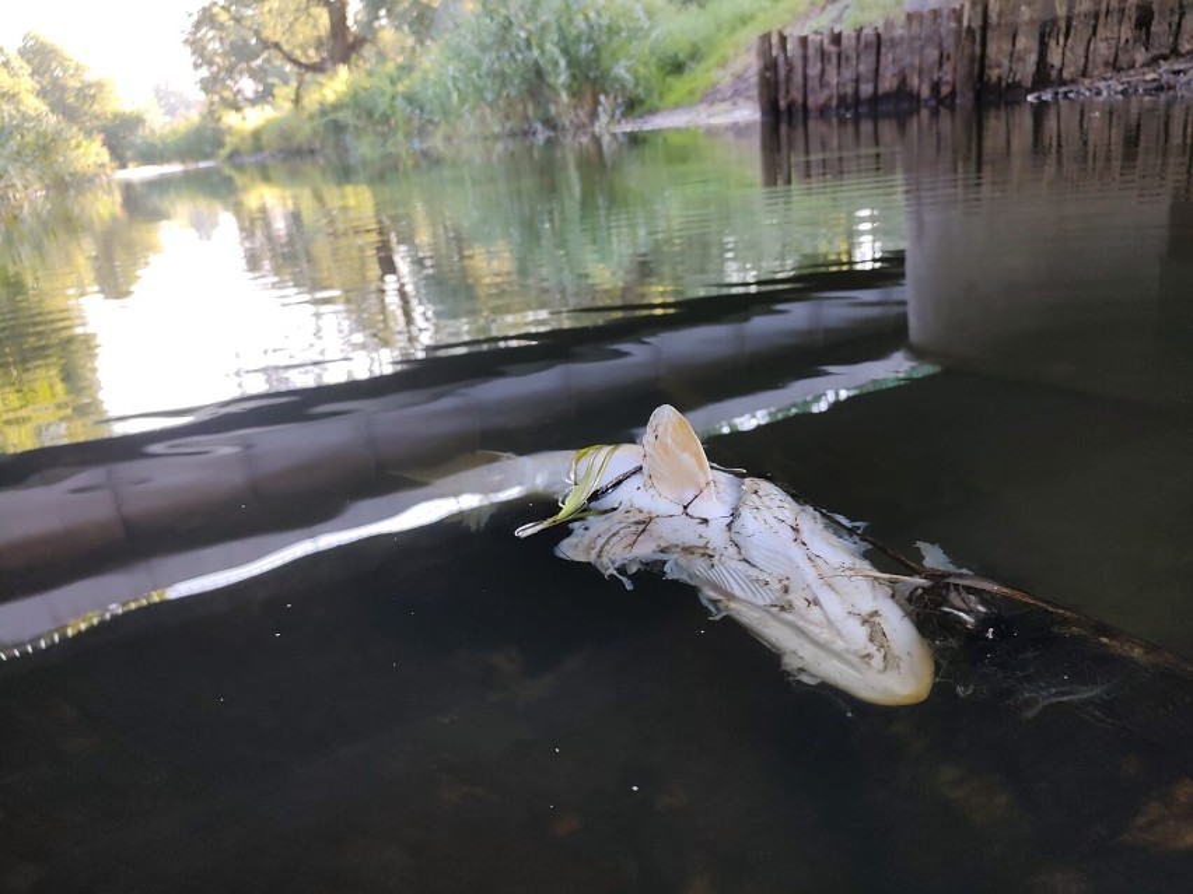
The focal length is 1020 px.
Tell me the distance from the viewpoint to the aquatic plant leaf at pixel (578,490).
about 64.0 cm

